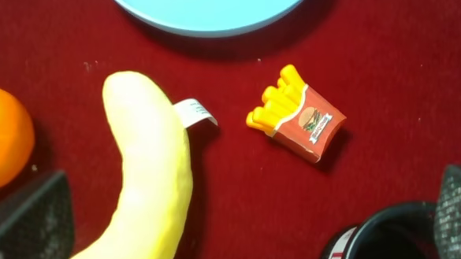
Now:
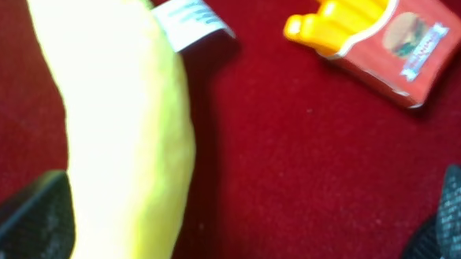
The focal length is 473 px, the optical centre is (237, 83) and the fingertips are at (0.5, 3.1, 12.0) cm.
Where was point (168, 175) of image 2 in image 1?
[179, 192]
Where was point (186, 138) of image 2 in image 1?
[188, 175]
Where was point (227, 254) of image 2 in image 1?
out of view
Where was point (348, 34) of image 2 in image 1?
[279, 118]
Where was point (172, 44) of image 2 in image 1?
[182, 123]
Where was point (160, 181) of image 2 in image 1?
[175, 193]
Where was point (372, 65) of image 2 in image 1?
[293, 135]
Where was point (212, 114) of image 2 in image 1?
[203, 171]
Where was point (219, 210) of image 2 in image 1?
[205, 232]
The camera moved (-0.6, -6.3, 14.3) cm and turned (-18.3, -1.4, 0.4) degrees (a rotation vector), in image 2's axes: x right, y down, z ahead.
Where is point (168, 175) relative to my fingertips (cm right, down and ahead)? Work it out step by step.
In image 1: (179, 192)
Lens distortion: small
Corrected for the turn = (179, 192) rotated by (18.3, 1.4, -0.4) degrees = (192, 39)
Disparity in y = 39 − 175 = -136 px
Pixels from centre = 39 − 83 = -44 px
Depth = (focal length × move down − pixels from centre × move ahead) / disparity = (473 × (-6.3) − (-44) × 14.3) / (-136) = (-2979.9 − (-629.2)) / (-136) = -2350.7 / (-136) = 17.3 cm
Right of the camera = (x − centre x) × depth / focal length = (168 − 237) × 17.3 / 473 = -2.5 cm
Down from the camera = (y − centre y) × depth / focal length = (175 − 83) × 17.3 / 473 = 3.4 cm
Offset = (right, down, depth) − fingertips = (-2.5, 3.4, 17.3) − (0.5, 3.1, 12.0) = (-3.0, 0.3, 5.3) cm
Would the fingertips close on that exact spot? no
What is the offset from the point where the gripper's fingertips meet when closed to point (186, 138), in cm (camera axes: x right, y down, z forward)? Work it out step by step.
In image 1: (188, 175)
Lens distortion: small
Corrected for the turn = (188, 175) rotated by (18.3, 1.4, -0.4) degrees = (200, 23)
Disparity in y = 23 − 138 = -115 px
Pixels from centre = 23 − 83 = -60 px
Depth = (focal length × move down − pixels from centre × move ahead) / disparity = (473 × (-6.3) − (-60) × 14.3) / (-115) = (-2979.9 − (-858)) / (-115) = -2121.9 / (-115) = 18.5 cm
Right of the camera = (x − centre x) × depth / focal length = (186 − 237) × 18.5 / 473 = -2.0 cm
Down from the camera = (y − centre y) × depth / focal length = (138 − 83) × 18.5 / 473 = 2.2 cm
Offset = (right, down, depth) − fingertips = (-2.0, 2.2, 18.5) − (0.5, 3.1, 12.0) = (-2.5, -0.9, 6.5) cm
Would the fingertips close on that exact spot? no
